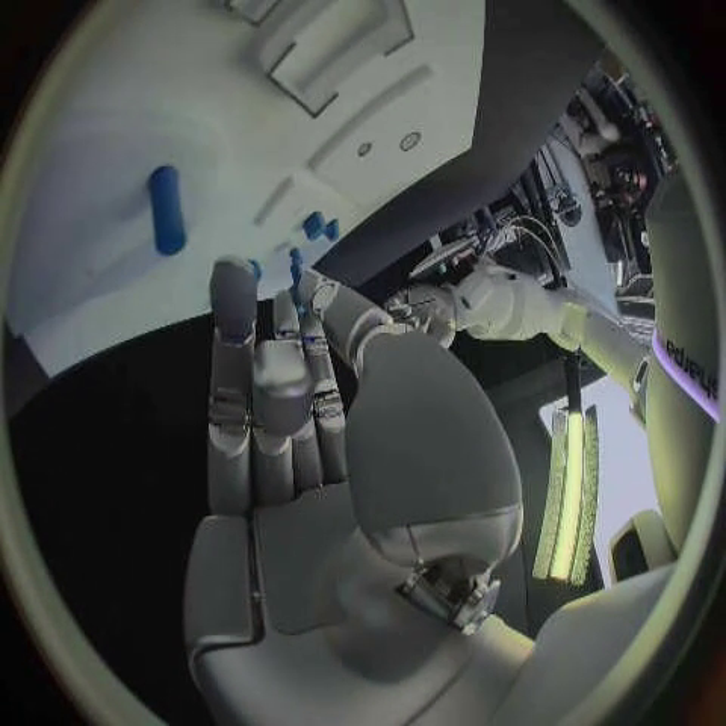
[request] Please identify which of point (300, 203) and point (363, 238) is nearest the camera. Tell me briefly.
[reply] Point (300, 203) sits closer.
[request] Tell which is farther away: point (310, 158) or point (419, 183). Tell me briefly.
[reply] I'd go with point (419, 183).
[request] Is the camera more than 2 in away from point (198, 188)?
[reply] Yes
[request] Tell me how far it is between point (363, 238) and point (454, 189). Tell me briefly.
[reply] I'd say 7.8 in.
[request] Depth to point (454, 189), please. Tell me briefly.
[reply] Estimated at 12.5 in.
